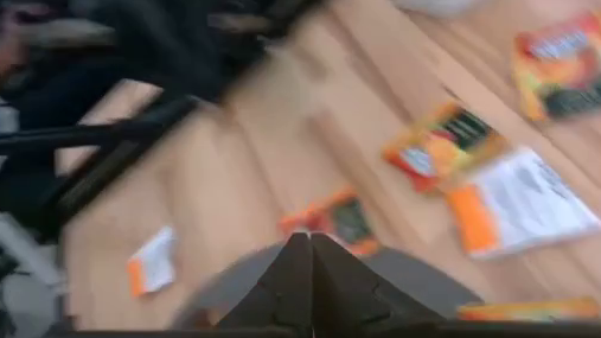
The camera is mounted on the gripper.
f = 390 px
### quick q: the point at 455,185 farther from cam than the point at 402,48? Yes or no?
no

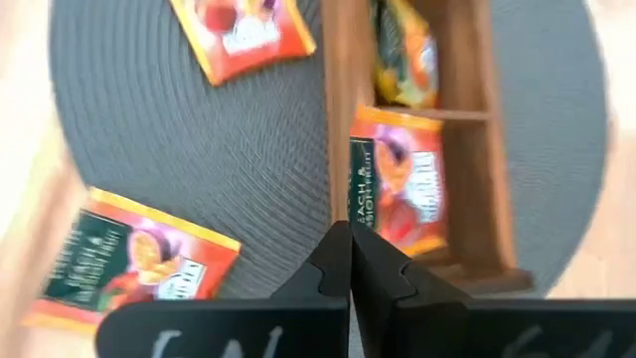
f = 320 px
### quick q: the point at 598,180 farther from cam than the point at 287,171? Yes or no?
yes

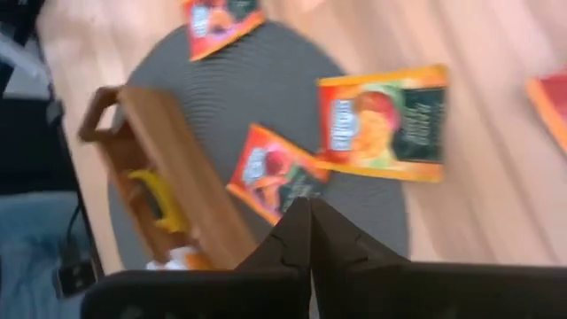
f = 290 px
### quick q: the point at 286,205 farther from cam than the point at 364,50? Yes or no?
yes

